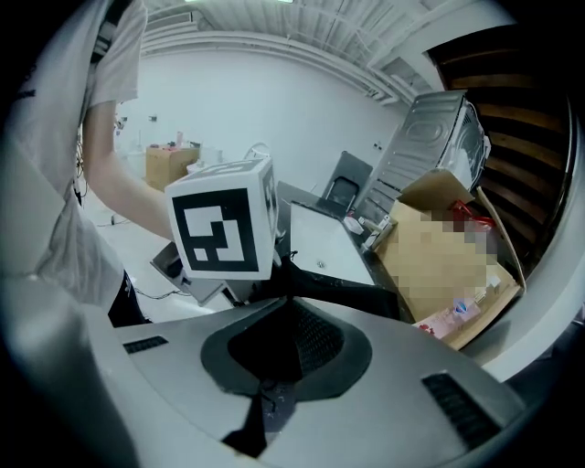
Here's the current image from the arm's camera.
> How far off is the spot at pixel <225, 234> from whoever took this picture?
7.4 centimetres.
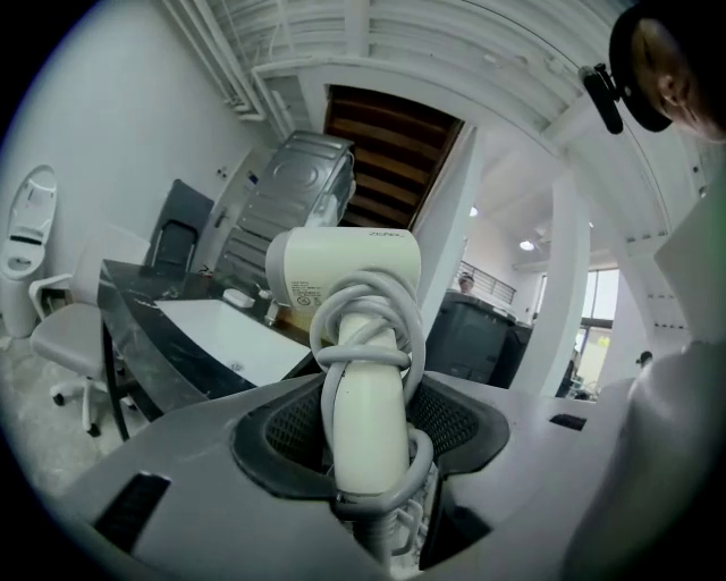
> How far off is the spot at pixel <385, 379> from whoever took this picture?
7.9 centimetres.
